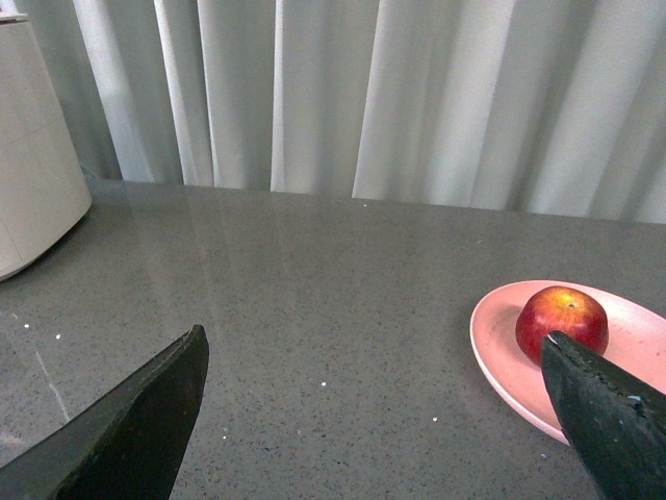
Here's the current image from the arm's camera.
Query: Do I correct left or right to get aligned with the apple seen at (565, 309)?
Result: right
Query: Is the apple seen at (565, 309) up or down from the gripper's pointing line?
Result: down
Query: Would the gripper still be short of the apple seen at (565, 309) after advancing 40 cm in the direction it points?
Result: no
